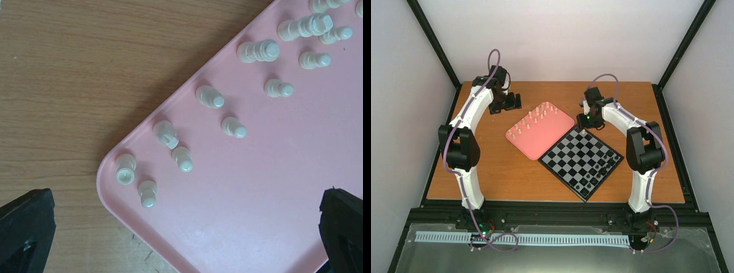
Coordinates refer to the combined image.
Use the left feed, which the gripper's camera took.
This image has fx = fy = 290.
the pink tray at (306, 168) offset left or right of the jaws:
Right by 0.113 m
the pink tray at (306, 168) along-axis offset from the jaw tips:
0.150 m
